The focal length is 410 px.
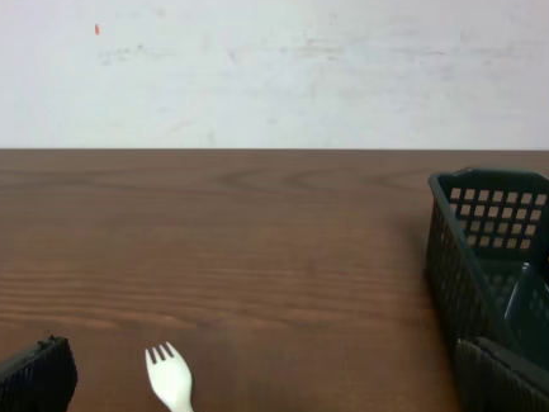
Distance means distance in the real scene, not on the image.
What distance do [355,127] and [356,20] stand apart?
0.473 feet

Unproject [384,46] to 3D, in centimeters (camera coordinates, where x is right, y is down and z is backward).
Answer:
(14.5, -21.1, -55.1)

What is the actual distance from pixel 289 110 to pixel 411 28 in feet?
0.620

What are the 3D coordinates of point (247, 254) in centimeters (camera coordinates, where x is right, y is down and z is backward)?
(-2.6, 4.7, -39.8)

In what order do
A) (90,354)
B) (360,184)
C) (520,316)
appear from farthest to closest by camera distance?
(360,184) > (520,316) > (90,354)

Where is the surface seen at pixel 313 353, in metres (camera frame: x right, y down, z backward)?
(0.028, 0.107, -0.299)

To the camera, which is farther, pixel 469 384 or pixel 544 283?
pixel 544 283

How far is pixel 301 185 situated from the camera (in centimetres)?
52.1

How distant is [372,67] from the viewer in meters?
0.565

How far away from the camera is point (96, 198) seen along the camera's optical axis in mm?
482

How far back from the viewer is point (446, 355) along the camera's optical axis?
301 millimetres

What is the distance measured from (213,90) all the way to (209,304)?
337 millimetres

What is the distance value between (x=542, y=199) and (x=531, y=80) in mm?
297

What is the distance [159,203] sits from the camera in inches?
18.68

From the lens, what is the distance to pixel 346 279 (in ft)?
1.218

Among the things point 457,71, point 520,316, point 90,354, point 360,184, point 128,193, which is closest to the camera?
point 90,354

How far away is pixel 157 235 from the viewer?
1.383ft

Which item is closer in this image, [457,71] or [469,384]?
[469,384]

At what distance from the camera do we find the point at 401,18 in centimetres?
53.4

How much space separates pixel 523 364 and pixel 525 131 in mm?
654

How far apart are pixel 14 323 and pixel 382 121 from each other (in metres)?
0.512

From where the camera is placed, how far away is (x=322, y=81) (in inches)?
22.49

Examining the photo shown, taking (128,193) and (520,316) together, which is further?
(128,193)
